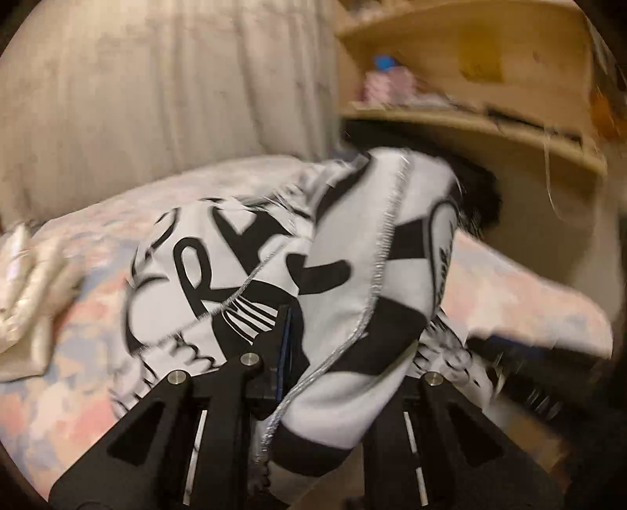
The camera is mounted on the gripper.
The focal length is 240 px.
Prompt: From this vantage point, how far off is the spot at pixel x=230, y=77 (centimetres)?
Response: 111.8 centimetres

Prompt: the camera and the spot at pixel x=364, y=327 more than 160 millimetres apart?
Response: no

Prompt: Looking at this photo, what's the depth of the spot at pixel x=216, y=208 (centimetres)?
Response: 20.7 centimetres

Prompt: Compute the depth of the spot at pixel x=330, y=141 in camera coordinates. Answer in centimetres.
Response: 146.6 centimetres

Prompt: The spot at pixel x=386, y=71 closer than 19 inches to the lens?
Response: no

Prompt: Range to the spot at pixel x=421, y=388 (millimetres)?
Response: 63 millimetres

